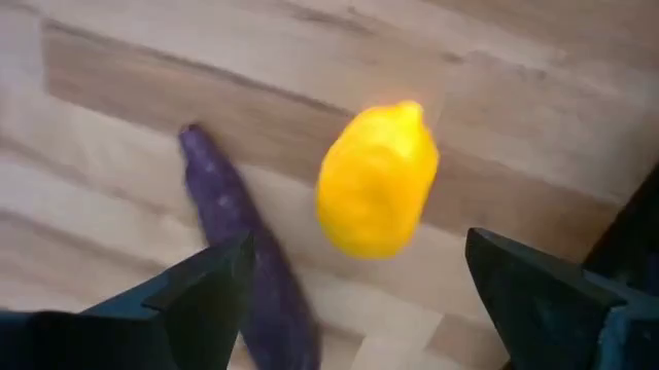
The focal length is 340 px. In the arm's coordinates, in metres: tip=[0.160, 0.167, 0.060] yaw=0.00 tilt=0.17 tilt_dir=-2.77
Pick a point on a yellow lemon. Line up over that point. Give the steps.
Yellow lemon: at (375, 190)
Where the gripper would land: (373, 208)
Gap right in the image ≈ 0.000 m
Gap up in the image ≈ 0.008 m
Image right, in the arm's axes = (cos(yaw), sin(yaw)) = (cos(0.00), sin(0.00)) = (1.000, 0.000)
Image up, in the arm's axes = (-sin(yaw), cos(yaw)) = (0.000, 1.000)
Move = gap right × image right + gap up × image up = 0.000 × (1.000, 0.000) + 0.008 × (0.000, 1.000) = (0.000, 0.008) m
Goal = tip + move = (0.160, 0.167) + (0.000, 0.008) = (0.160, 0.175) m
Length of the move = √(0.000² + 0.008²) = 0.008 m
Lined up already (within 0.02 m)? 0.008 < 0.02, so yes
